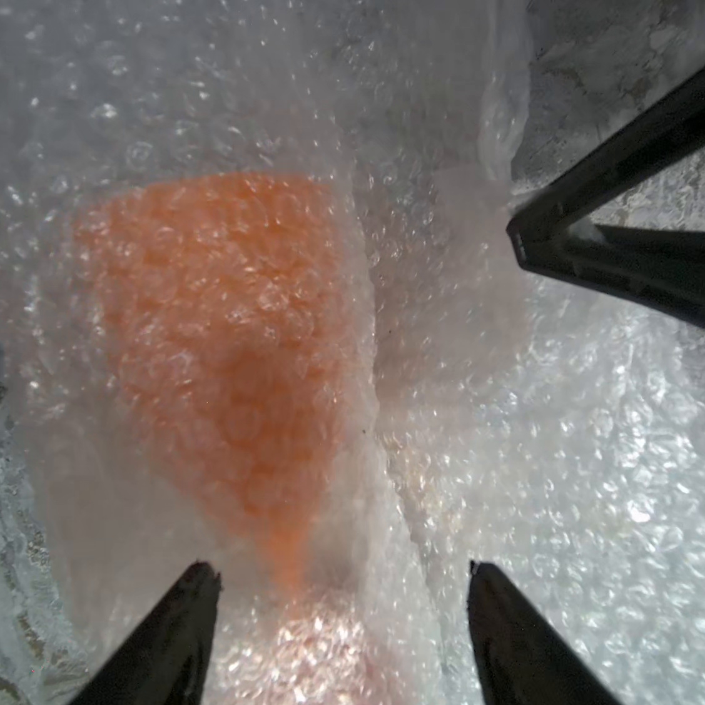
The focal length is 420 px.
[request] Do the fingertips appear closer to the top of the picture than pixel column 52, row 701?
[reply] Yes.
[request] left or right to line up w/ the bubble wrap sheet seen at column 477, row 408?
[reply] Right.
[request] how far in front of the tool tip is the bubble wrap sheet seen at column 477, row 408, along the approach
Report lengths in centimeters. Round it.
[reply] Roughly 10 centimeters.
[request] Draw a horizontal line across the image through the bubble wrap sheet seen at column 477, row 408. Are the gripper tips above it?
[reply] No.
